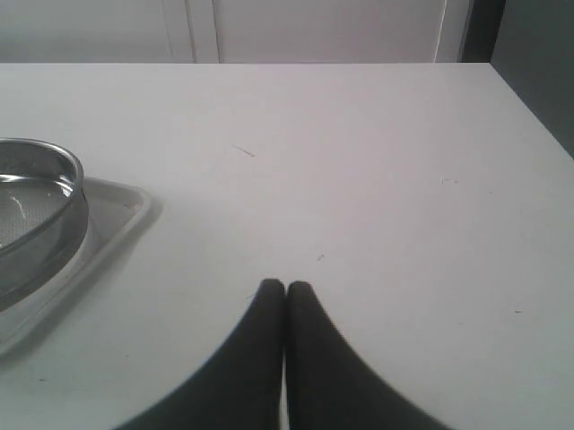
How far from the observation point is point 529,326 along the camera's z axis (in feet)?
0.974

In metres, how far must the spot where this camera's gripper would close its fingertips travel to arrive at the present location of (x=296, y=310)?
0.023

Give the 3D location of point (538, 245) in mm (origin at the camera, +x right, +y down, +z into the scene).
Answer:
(204, 40, 360)

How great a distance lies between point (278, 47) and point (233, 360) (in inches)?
33.15

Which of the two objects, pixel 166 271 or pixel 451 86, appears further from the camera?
pixel 451 86

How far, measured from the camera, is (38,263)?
1.028 feet

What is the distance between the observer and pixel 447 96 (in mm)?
592

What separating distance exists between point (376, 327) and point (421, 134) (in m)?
0.280

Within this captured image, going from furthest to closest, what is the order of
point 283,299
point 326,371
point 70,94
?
1. point 70,94
2. point 283,299
3. point 326,371

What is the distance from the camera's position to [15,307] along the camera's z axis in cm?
30.8

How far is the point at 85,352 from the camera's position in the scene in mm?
287

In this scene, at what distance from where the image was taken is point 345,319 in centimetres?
30.4

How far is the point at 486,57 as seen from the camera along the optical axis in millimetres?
846

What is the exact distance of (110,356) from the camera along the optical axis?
0.284 metres

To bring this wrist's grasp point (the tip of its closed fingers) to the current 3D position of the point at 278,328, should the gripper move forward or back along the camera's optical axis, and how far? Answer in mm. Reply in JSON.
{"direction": "back", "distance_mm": 30}

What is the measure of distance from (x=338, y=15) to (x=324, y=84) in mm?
262

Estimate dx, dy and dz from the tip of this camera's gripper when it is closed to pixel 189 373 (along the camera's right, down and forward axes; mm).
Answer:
(-59, 77, 154)

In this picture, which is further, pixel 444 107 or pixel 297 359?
pixel 444 107

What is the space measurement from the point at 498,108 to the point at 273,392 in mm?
574

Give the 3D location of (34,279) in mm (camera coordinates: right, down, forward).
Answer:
(-177, 59, 314)

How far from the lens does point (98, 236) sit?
14.70 inches

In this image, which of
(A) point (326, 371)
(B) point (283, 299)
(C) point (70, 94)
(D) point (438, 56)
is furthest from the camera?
(D) point (438, 56)

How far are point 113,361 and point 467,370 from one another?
0.220m

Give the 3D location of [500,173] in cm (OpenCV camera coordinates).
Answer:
(21.3, -2.3, 44.4)

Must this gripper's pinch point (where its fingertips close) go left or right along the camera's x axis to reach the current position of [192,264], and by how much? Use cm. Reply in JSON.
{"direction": "left", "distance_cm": 7.3}

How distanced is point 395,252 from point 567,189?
0.642 ft

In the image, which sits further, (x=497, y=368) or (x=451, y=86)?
(x=451, y=86)
